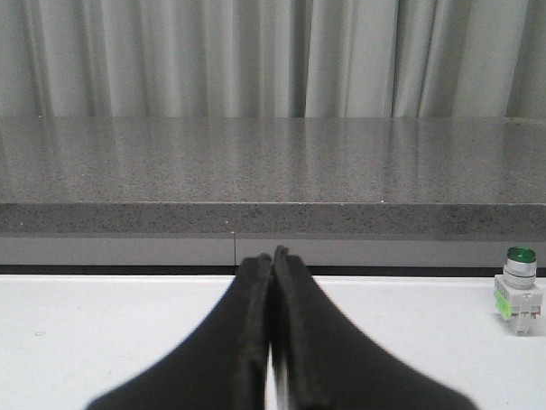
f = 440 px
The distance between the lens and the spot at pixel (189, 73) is 110.4 cm.
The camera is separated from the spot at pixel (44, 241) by 55.5 cm.
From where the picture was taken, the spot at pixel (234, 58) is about 106.5 cm away.
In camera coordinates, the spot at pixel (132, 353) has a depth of 42.8 cm.
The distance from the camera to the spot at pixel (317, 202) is 52.5 cm.
